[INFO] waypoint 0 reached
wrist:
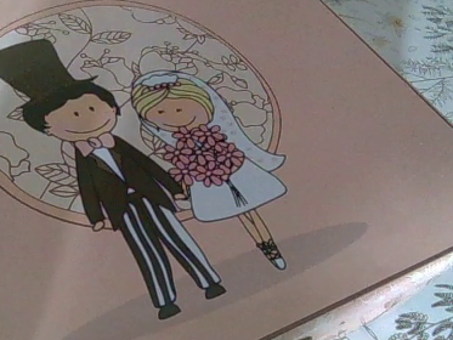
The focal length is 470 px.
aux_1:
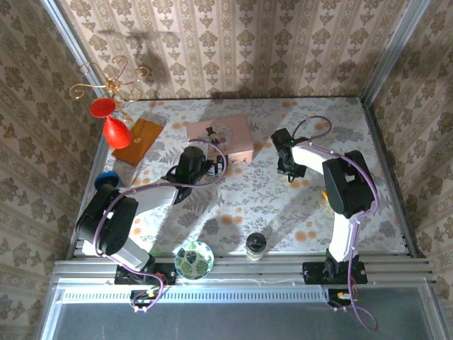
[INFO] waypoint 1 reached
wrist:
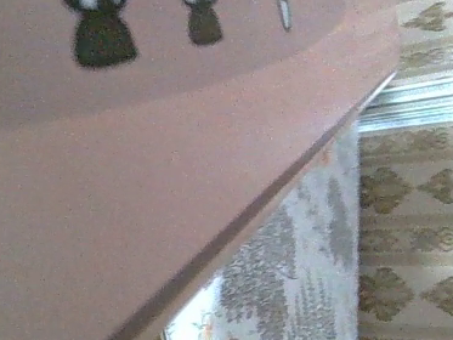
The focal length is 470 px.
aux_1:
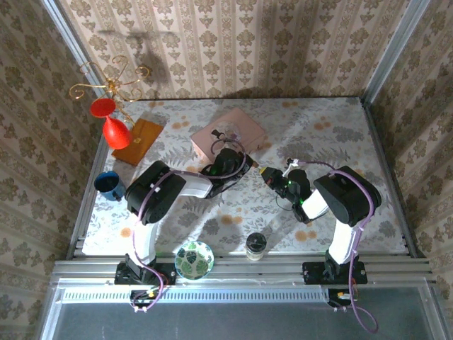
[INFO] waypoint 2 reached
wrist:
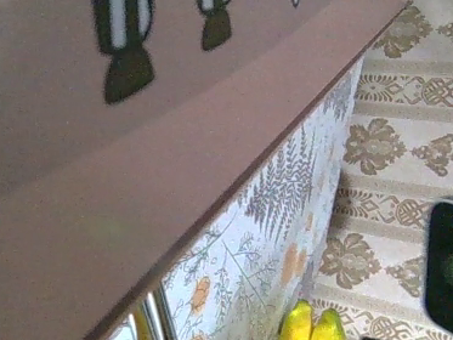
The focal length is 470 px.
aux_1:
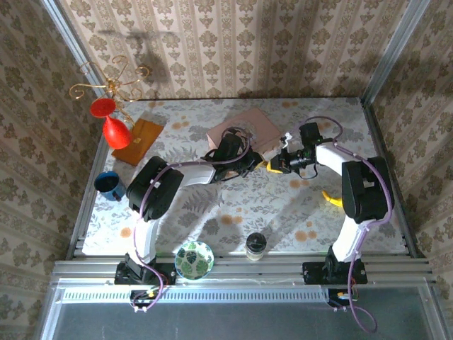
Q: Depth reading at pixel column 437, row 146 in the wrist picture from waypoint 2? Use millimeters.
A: Approximately 569 mm.
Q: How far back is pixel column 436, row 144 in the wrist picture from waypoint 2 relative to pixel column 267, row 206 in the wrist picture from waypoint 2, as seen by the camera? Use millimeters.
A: It's 229 mm deeper.
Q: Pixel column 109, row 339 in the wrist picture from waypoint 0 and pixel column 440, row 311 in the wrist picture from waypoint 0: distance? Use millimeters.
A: approx 198 mm
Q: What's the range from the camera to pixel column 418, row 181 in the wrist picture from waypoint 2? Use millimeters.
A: It's roughly 571 mm from the lens.
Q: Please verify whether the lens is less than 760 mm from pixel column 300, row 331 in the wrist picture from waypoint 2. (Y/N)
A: Y
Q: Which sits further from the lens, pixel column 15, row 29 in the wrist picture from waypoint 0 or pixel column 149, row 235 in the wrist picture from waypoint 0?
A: That's pixel column 15, row 29 in the wrist picture from waypoint 0.
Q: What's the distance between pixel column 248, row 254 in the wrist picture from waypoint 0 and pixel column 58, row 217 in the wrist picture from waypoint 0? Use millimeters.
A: I'd say 58 mm.
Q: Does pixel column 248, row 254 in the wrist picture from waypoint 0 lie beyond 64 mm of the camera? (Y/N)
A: Y
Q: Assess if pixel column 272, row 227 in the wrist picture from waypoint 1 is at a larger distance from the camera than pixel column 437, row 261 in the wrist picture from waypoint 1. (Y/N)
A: N
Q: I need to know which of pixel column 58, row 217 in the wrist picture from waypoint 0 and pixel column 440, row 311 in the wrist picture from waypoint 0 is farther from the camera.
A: Pixel column 440, row 311 in the wrist picture from waypoint 0 is the more distant one.
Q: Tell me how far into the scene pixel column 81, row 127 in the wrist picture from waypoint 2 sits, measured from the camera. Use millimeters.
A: The camera is 52 mm from pixel column 81, row 127 in the wrist picture from waypoint 2.
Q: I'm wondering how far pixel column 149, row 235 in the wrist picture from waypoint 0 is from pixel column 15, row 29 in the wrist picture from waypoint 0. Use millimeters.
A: I'd say 106 mm.
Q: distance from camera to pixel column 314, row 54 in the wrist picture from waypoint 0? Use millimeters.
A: Around 220 mm.
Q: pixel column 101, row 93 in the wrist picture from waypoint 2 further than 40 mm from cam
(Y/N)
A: Y
